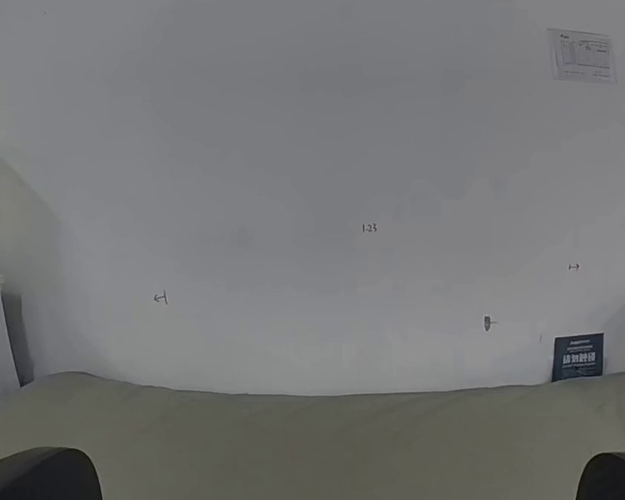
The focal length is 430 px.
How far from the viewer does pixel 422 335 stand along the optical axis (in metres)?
1.176

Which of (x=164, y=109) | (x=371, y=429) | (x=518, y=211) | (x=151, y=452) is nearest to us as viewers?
(x=151, y=452)

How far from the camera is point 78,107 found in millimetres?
1240

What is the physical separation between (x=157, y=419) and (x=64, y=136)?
3.139ft

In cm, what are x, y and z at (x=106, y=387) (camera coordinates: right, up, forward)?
(-64.3, -42.2, 118.2)

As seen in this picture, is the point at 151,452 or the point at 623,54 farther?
the point at 623,54

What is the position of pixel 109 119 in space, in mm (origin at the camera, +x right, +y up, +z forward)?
(-652, 411, 1228)

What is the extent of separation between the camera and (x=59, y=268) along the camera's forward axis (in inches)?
51.74

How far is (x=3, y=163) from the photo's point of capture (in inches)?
51.43

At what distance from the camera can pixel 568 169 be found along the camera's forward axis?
107.1 cm

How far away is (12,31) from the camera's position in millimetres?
1246

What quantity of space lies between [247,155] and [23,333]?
3.611 feet

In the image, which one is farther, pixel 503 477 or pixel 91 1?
pixel 91 1

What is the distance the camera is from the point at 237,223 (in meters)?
1.210

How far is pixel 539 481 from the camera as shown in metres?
0.658

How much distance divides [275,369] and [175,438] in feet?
1.307

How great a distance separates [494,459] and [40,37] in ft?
6.194

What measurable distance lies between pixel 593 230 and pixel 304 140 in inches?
35.06

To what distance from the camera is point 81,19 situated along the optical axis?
120.3cm

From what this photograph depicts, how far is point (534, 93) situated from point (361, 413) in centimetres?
101.0

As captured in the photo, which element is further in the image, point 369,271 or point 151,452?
point 369,271

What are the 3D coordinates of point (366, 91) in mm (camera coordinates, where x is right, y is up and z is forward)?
(146, 441, 1122)

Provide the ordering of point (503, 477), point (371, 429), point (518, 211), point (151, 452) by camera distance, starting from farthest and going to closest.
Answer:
point (518, 211) > point (371, 429) > point (151, 452) > point (503, 477)
